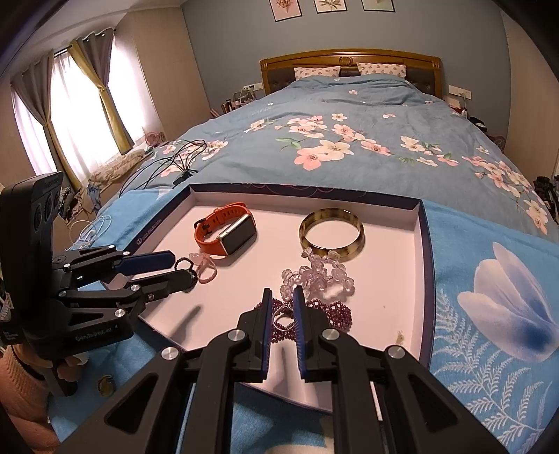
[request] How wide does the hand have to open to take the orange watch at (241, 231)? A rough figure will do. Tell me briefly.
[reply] Edge to edge, the orange watch at (241, 231) spans 6 centimetres.
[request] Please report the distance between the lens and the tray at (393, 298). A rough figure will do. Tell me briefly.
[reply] In this image, the depth of the tray at (393, 298) is roughly 15 centimetres.
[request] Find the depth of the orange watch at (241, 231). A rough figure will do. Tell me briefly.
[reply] The range from the camera to the orange watch at (241, 231) is 21 centimetres.
